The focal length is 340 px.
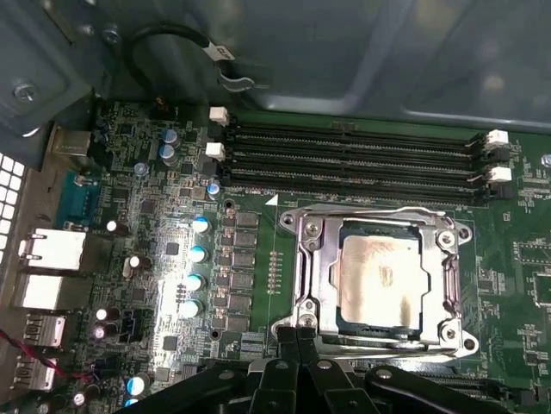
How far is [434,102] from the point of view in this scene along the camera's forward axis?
17.9 centimetres

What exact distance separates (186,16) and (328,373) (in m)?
0.143

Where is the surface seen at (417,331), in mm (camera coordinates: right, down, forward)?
(69, 58, 164)

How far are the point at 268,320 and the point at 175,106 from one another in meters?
0.129

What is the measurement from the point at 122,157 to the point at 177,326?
0.095 m

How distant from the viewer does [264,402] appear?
8.5 cm

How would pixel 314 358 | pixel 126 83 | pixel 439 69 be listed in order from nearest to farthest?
pixel 314 358 < pixel 439 69 < pixel 126 83

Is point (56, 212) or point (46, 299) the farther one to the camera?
point (56, 212)

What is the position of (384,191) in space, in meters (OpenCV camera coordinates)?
(0.060, -0.010, 0.185)

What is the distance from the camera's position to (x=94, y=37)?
5.45 inches

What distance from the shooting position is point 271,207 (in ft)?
0.598

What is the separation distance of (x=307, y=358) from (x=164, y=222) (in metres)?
0.101

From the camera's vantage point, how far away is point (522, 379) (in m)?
0.166

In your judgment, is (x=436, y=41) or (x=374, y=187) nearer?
(x=436, y=41)

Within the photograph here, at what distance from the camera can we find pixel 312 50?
15.2cm

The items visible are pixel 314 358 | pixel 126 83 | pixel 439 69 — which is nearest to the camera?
pixel 314 358

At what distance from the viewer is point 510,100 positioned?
17.2 cm

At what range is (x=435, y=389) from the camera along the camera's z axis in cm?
9.8

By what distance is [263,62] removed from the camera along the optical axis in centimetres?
16.3

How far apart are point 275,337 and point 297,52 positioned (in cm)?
13.4

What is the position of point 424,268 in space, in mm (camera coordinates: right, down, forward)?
(76, 29, 170)

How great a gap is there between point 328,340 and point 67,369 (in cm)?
12.4
